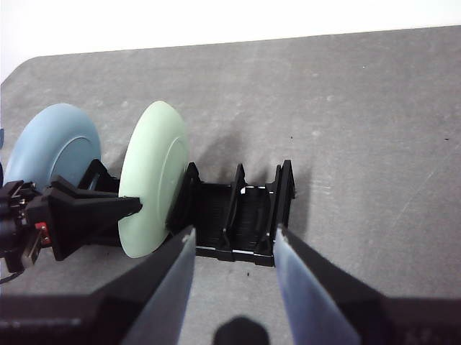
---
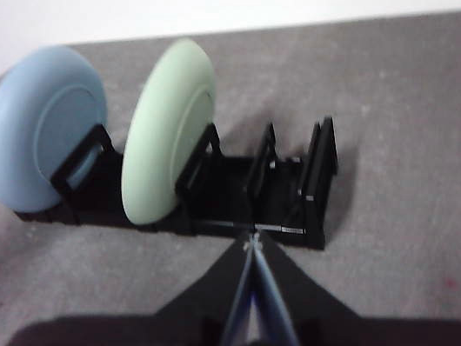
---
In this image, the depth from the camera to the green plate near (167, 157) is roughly 35.9 centimeters.
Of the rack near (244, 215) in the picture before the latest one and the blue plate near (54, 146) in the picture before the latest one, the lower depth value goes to the blue plate.
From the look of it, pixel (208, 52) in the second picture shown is 77.2 centimeters from the camera.
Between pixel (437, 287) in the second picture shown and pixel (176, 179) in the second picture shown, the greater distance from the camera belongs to pixel (176, 179) in the second picture shown.
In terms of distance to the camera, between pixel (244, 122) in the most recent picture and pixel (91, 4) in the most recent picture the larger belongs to pixel (91, 4) in the most recent picture.
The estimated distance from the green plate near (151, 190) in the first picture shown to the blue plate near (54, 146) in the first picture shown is 16.1 centimeters.
